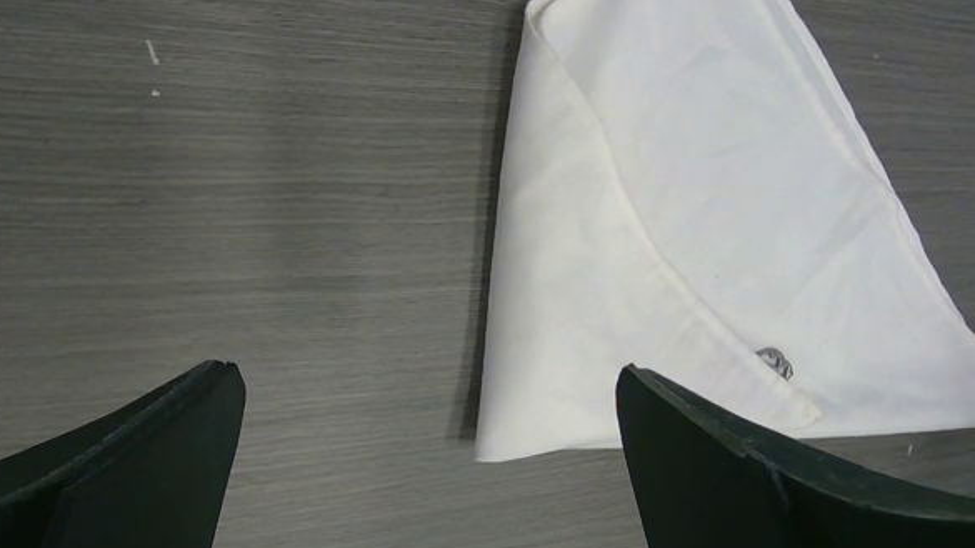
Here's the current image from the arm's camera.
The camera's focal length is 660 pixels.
Question: So is the cream napkin at 690,194 left of the fingers, or right of them?
Answer: Right.

Question: Hey, is the fork at 777,363 within 0.16m of your fingertips right now?
Answer: Nope.

Question: What forward advance puts the fingertips level with the cream napkin at 690,194 (m)?
Answer: ~0.21m.

